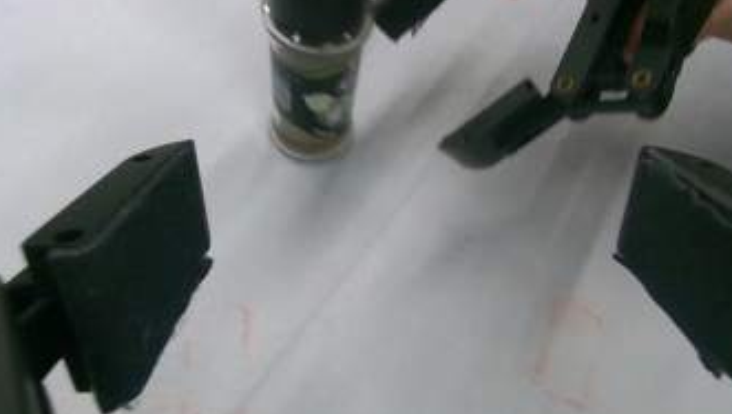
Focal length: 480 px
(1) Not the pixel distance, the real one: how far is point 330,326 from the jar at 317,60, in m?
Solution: 0.108 metres
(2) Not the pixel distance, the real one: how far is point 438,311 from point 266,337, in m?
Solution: 0.075 metres
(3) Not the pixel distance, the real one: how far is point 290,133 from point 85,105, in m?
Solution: 0.106 metres
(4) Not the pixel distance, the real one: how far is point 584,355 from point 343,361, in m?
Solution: 0.109 metres
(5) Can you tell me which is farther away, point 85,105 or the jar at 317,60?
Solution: point 85,105
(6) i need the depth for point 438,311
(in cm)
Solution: 21.3 centimetres
